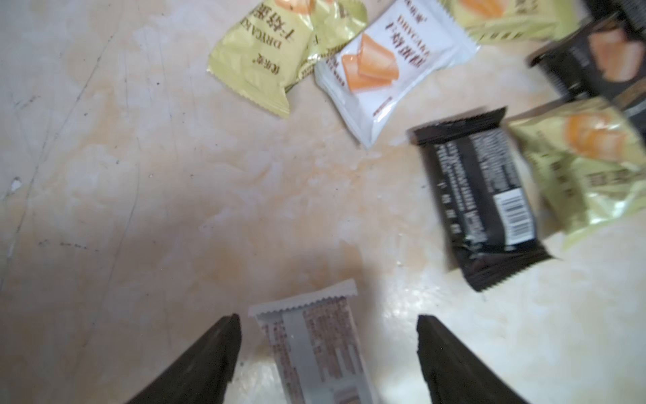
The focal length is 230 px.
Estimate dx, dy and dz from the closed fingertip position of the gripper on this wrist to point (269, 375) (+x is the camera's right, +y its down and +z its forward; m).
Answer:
(-0.031, 0.039, 0.028)

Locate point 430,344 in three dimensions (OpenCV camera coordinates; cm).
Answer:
(3.8, 5.0, 8.3)

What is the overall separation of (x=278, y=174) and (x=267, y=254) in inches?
1.72

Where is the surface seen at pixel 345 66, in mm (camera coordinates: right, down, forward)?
(10, -68, 124)

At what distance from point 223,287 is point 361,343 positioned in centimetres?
8.2

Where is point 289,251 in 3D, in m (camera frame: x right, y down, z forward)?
(-0.021, 0.028, 0.131)

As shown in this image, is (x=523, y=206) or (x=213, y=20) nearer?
(x=523, y=206)

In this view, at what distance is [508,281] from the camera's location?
13.4 cm

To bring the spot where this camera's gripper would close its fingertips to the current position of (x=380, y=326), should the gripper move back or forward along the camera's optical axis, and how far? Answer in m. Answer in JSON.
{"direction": "forward", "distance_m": 0.033}

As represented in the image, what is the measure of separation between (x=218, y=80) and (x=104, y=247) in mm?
110

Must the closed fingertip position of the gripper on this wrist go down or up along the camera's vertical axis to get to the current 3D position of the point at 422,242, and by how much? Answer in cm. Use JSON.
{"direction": "up", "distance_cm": 2.6}

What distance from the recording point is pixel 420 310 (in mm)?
130

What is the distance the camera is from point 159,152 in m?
0.133

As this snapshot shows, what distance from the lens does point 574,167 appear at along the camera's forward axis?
12.3 centimetres

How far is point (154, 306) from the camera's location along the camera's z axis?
124 millimetres

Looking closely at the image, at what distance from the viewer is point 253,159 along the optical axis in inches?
5.33

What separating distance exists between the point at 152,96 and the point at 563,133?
0.232 meters

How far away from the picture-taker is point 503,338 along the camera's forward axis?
0.130 m

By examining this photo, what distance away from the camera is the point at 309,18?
0.385 feet

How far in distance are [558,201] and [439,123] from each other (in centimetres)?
8.0

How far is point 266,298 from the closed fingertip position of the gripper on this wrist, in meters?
0.047

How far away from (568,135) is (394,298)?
0.402 ft

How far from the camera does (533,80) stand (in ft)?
0.489
